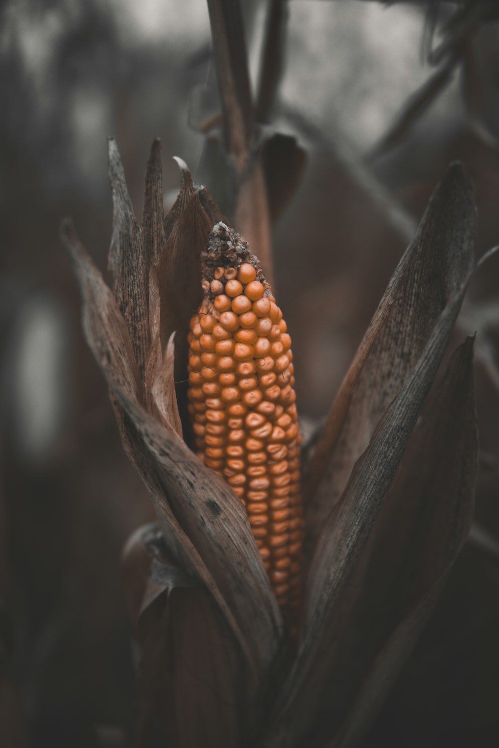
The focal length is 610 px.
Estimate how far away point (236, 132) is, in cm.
32.2
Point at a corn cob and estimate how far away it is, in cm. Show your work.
Pixel: (248, 405)
Endpoints: (215, 225), (287, 608)
Size in pixels = √((287 − 215)² + (608 − 225)²) = 390 px
Physical size ≈ 15.9 cm
Distance from the camera = focal length × physical size ÷ size in pixels = 610 × 15.9 ÷ 390 = 24.9 cm
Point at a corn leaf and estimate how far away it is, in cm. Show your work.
Pixel: (182, 481)
Endpoints: (63, 227), (268, 664)
Size in pixels = √((268 − 63)² + (664 − 227)²) = 483 px
Physical size ≈ 19.1 cm
Distance from the camera = focal length × physical size ÷ size in pixels = 610 × 19.1 ÷ 483 = 24.1 cm
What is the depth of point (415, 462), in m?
0.302
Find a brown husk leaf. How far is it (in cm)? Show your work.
Pixel: (396, 339)
Endpoints: (310, 546), (468, 181)
Size in pixels = √((468 − 310)² + (546 − 181)²) = 398 px
Physical size ≈ 17.0 cm
Distance from the camera = focal length × physical size ÷ size in pixels = 610 × 17.0 ÷ 398 = 26.1 cm
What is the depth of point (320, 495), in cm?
30.5
